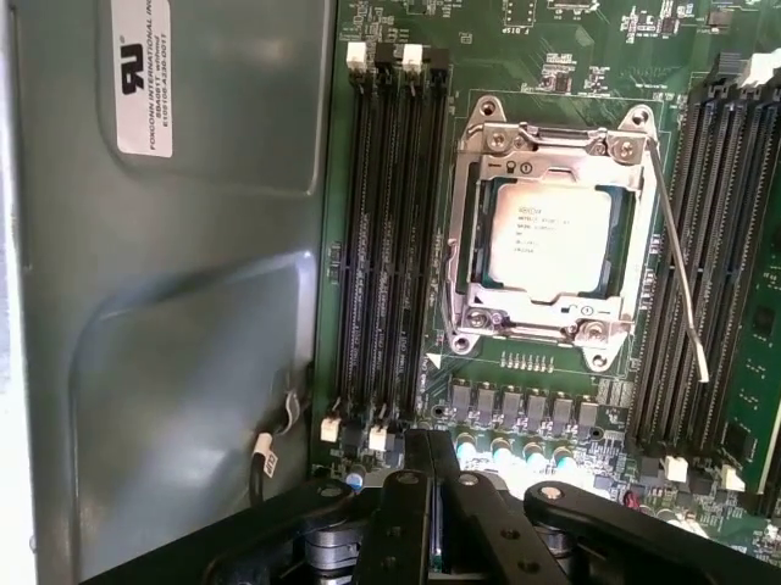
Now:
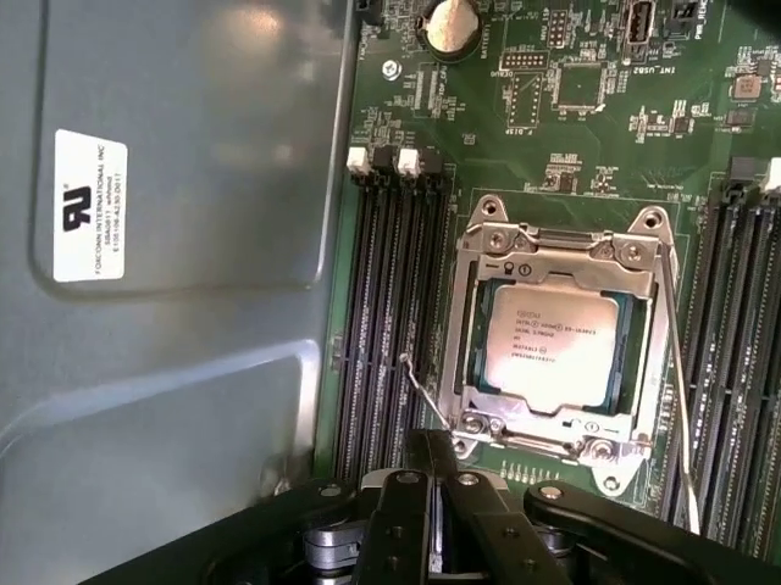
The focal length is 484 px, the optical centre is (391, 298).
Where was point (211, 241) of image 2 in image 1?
[236, 130]
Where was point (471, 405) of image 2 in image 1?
[476, 300]
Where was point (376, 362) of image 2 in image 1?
[377, 269]
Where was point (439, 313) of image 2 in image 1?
[439, 217]
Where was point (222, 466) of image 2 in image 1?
[245, 374]
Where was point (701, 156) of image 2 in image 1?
[683, 56]
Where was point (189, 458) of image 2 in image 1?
[221, 364]
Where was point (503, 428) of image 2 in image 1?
[505, 320]
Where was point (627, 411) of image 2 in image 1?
[617, 294]
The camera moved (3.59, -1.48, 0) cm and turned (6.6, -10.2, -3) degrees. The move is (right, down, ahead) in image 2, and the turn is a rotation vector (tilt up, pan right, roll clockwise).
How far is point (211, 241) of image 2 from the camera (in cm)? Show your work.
In image 1: (236, 130)
Lens distortion: small
Without the rotation = (236, 130) rotated by (-6.6, 10.2, 3) degrees = (337, 190)
Disparity in x = 337 − 211 = 126 px
Pixels from centre = 337 − 391 = -54 px
Depth = (focal length × move right − pixels from centre × move ahead) ÷ disparity = (484 × 3.59 − (-54) × 0) ÷ 126 = (1737.56 − 0) ÷ 126 = 1737.56 ÷ 126 = 13.8 cm
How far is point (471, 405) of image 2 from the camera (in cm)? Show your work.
In image 1: (476, 300)
Lens distortion: small
Without the rotation = (476, 300) rotated by (-6.6, 10.2, 3) degrees = (568, 365)
Disparity in x = 568 − 471 = 97 px
Pixels from centre = 568 − 391 = 177 px
Depth = (focal length × move right − pixels from centre × move ahead) ÷ disparity = (484 × 3.59 − 177 × 0) ÷ 97 = (1737.56 − 0) ÷ 97 = 1737.56 ÷ 97 = 17.9 cm
